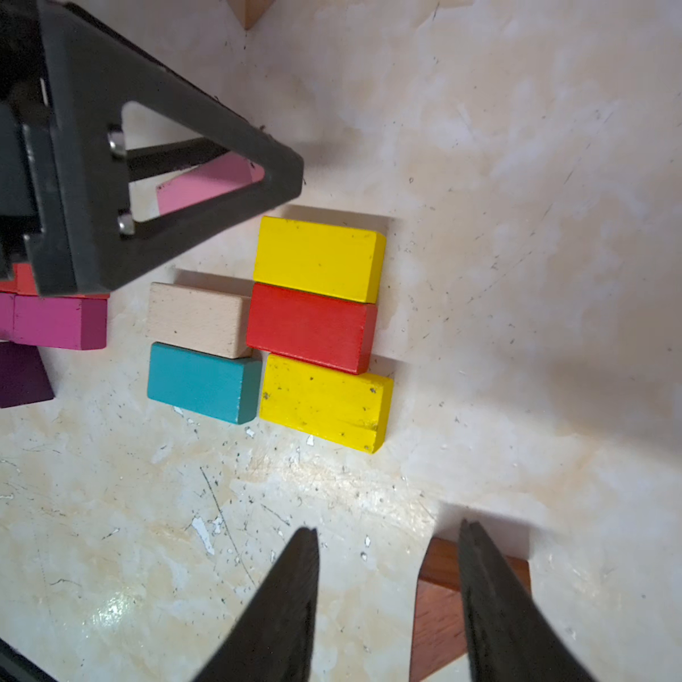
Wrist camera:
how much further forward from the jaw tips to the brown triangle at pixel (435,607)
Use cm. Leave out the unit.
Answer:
2.5
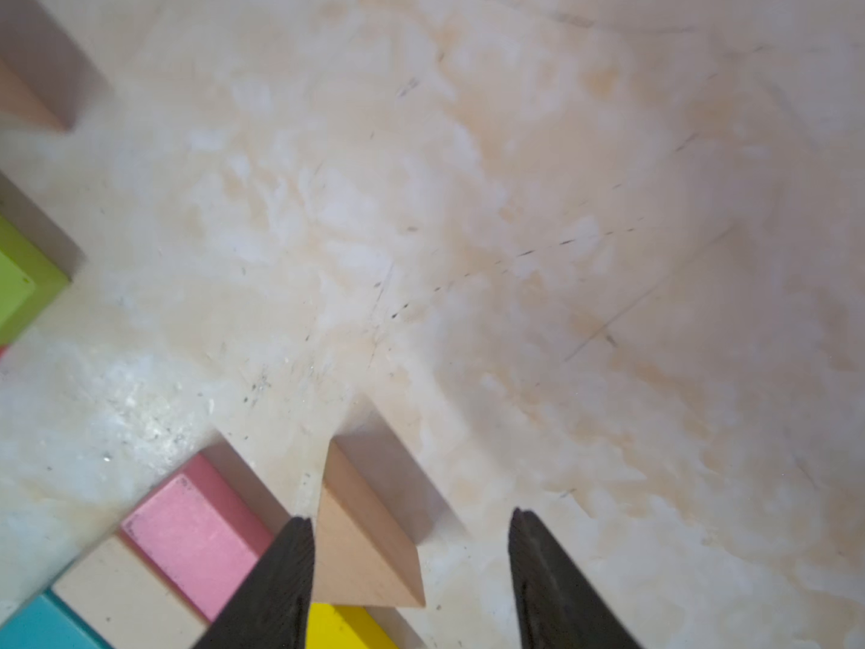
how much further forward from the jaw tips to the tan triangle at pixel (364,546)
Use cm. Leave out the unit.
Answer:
2.6
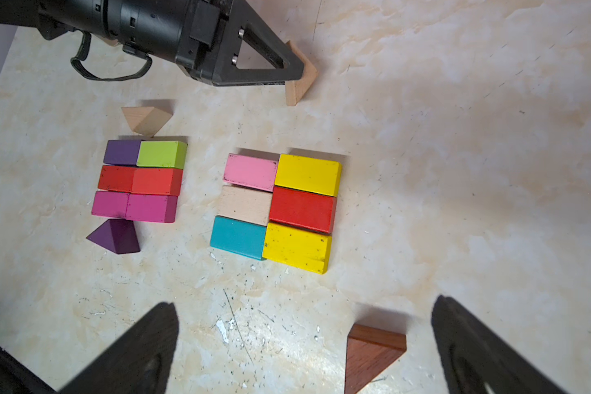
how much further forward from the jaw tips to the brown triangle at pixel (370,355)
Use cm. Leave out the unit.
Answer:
5.8
